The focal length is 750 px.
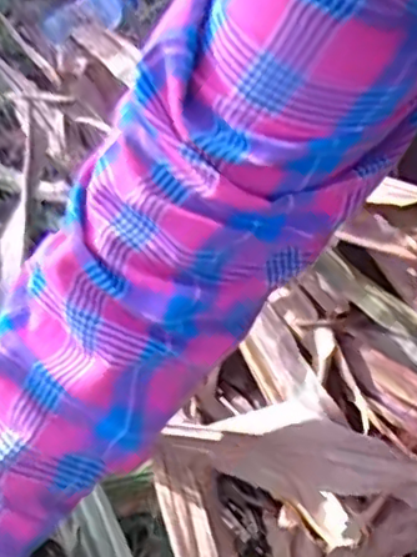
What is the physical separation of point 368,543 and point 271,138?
0.22 metres

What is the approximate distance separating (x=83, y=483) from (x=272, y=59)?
19.8cm

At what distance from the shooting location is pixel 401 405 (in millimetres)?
471

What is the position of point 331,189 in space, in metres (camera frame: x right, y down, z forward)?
(0.048, -0.034, 0.293)

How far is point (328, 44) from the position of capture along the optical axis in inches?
9.78

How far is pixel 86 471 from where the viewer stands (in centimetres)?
33.2

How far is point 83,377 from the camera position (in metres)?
0.31

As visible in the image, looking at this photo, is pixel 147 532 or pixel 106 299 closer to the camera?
pixel 106 299

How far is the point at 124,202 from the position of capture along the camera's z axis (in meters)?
0.30

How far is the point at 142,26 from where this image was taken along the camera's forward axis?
47.85 inches

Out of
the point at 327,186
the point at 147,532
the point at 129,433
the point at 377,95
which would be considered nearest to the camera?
the point at 377,95

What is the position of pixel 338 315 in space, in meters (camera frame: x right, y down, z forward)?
(0.093, 0.027, 0.533)

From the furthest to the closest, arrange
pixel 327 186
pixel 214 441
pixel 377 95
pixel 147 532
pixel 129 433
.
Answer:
pixel 147 532 → pixel 214 441 → pixel 129 433 → pixel 327 186 → pixel 377 95

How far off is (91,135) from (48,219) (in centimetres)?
10.5

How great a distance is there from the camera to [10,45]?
1056 millimetres

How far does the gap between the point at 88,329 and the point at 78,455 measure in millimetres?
63

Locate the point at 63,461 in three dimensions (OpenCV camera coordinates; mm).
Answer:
(-64, 80, 324)

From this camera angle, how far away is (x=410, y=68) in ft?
0.85

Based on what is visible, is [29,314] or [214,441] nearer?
[29,314]

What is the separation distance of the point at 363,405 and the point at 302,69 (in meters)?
0.27

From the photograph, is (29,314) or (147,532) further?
(147,532)

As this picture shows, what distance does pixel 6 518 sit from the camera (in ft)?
1.04
